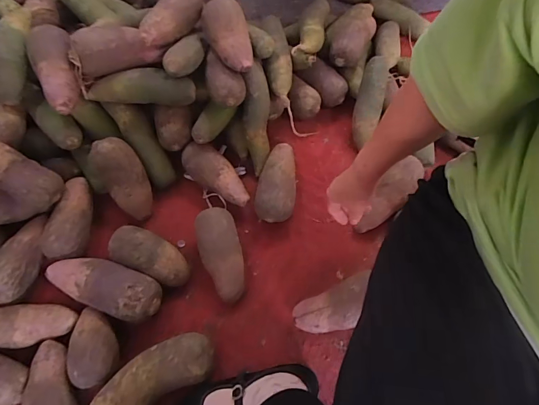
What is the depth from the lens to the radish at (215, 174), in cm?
70.5
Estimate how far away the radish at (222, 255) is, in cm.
64.7
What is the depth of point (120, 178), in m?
0.645
